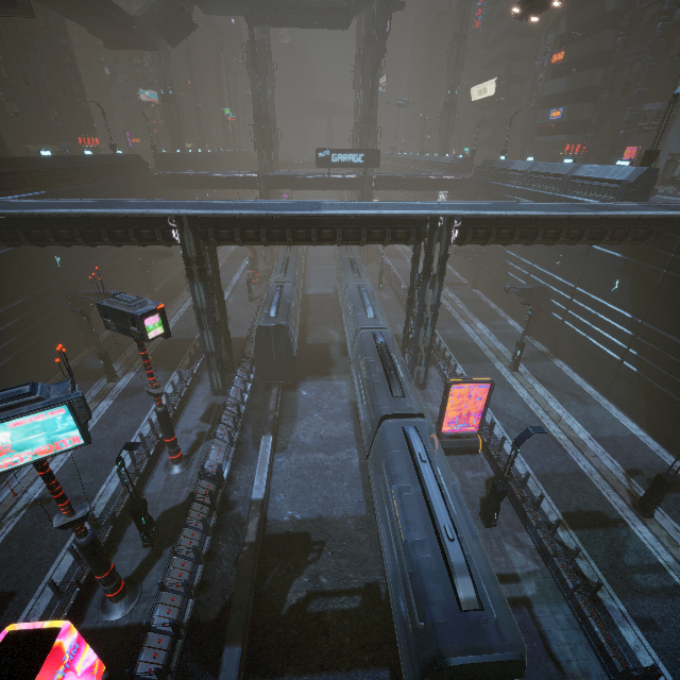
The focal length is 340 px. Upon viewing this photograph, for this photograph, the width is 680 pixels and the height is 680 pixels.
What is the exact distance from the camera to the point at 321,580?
567 inches

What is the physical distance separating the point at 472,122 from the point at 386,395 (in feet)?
233

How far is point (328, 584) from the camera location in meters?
14.3

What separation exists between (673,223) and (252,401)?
27158 mm

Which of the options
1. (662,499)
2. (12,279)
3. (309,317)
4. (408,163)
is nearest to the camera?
(662,499)

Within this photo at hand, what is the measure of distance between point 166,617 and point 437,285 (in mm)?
19531

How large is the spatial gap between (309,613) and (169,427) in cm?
1027

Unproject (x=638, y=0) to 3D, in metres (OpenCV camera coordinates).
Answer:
(27.84, -31.72, 31.77)

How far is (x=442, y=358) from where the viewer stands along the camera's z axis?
26.1 meters

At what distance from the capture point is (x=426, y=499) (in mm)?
10859

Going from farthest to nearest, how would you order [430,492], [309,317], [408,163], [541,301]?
[408,163] → [309,317] → [541,301] → [430,492]

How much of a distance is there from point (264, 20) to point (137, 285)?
34556 millimetres

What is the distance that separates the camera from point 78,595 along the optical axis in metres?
12.3

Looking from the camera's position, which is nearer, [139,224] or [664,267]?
[139,224]

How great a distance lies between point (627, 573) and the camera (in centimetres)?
1381

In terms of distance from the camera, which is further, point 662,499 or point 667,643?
point 662,499

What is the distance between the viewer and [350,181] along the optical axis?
4438 centimetres

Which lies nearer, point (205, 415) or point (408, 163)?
point (205, 415)

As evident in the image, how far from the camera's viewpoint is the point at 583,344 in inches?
998

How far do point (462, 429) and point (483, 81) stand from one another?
228 feet

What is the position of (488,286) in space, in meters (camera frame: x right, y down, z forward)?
(17.31, -6.27, 39.72)

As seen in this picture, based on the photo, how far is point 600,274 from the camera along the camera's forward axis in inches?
944

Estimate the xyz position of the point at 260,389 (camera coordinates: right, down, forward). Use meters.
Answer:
(-5.87, 3.66, 25.20)
